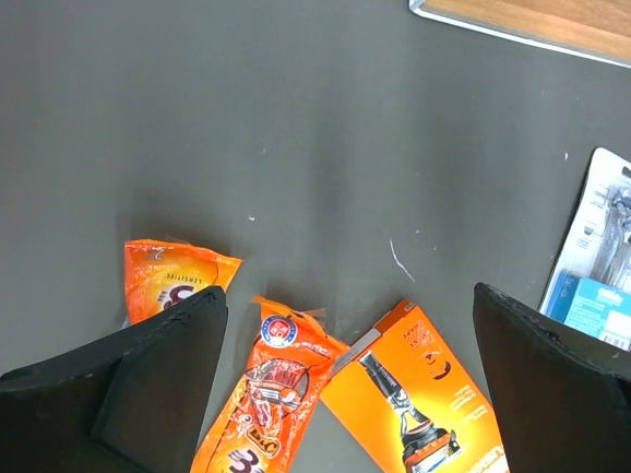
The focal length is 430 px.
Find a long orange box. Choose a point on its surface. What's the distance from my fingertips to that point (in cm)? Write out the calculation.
Where the fingertips would meet: at (347, 296), depth ≈ 14.9 cm
Long orange box: at (401, 392), depth ≈ 32.6 cm
Ahead = object depth - fingertip depth = 32.6 - 14.9 = 17.7 cm
Right of the fingertips ≈ 4.2 cm
Down from the fingertips ≈ 9.7 cm
Distance = √(ahead² + right² + down²) = √(17.7² + 4.2² + 9.7²) = 20.6 cm
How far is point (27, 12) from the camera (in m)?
0.261
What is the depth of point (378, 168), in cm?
32.9
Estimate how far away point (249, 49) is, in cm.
29.7
